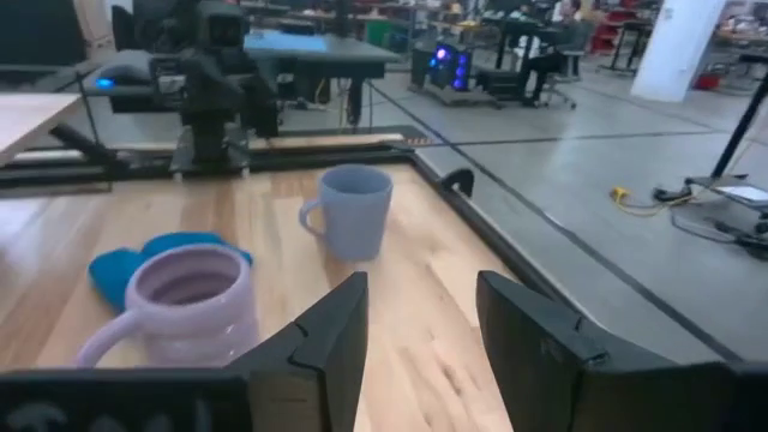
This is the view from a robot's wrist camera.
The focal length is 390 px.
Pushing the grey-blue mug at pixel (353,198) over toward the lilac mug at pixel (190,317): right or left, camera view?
Left.

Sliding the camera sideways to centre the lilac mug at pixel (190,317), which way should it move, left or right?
Left.

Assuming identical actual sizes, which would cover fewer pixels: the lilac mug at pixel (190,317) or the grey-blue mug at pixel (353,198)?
The grey-blue mug.

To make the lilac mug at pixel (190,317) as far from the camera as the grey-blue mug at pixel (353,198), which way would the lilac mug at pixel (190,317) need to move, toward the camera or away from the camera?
Away from the camera.

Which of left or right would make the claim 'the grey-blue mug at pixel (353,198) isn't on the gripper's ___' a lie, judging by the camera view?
Left.

